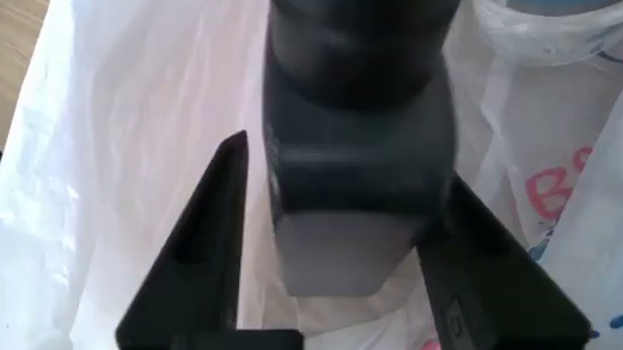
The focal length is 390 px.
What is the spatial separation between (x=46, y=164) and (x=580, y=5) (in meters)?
0.148

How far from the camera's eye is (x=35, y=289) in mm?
103

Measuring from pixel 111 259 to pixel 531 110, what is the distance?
0.144 m

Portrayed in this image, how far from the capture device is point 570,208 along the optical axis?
0.117 meters

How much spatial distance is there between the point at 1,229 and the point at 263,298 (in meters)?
0.104

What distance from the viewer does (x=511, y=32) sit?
0.125 metres

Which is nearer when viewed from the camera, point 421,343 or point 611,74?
point 611,74

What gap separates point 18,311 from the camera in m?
0.101

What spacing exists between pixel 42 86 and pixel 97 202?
0.036m

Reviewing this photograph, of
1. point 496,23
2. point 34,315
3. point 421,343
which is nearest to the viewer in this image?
point 34,315

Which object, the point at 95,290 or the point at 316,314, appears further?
the point at 316,314

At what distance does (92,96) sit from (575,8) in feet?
0.437

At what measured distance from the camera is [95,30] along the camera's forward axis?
0.099m

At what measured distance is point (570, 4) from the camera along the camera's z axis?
0.107 m

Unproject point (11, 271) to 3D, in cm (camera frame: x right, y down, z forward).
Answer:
(-7.9, 2.6, 9.8)

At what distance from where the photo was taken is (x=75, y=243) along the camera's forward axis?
0.109 m

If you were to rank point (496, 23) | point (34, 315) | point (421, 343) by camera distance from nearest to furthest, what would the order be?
point (34, 315)
point (496, 23)
point (421, 343)

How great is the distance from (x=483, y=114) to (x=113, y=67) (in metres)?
0.123

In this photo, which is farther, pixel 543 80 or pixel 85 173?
pixel 543 80

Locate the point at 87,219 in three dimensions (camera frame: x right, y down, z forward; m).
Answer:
(-0.065, 0.013, 0.110)

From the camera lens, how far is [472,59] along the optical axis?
0.147 metres

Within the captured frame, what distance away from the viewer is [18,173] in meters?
0.096

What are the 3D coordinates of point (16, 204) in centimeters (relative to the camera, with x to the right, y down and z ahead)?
(-7.6, 0.8, 9.6)
